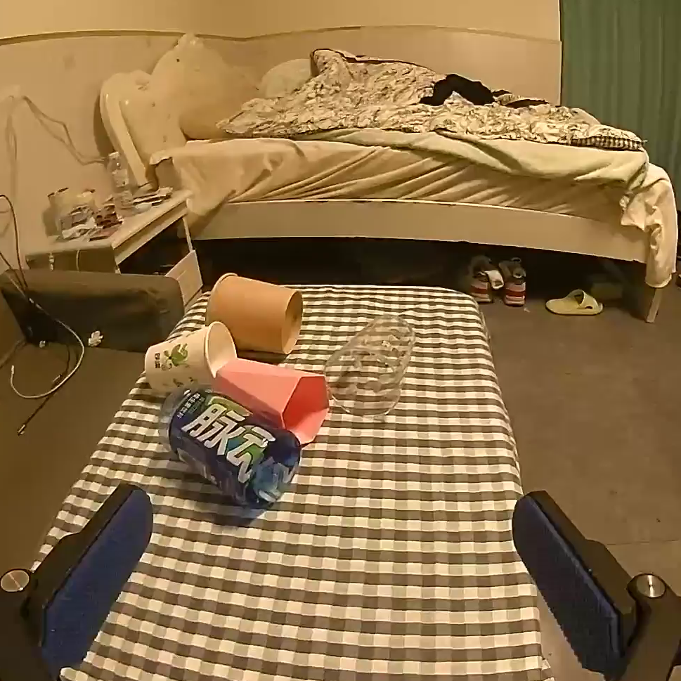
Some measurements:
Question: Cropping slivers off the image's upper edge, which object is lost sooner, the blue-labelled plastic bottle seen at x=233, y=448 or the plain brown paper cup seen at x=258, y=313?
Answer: the plain brown paper cup

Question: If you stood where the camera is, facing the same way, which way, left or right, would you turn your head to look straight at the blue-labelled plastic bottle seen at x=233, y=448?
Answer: left

